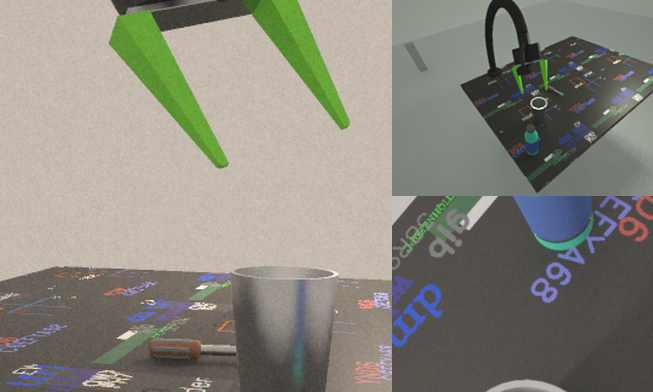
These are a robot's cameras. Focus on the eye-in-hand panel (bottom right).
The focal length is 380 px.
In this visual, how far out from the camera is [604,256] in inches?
11.45

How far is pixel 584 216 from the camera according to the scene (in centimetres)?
26.6

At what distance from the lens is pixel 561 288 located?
0.293 meters

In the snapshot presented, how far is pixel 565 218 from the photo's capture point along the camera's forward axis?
24.7 cm

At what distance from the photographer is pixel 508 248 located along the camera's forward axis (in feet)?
1.021
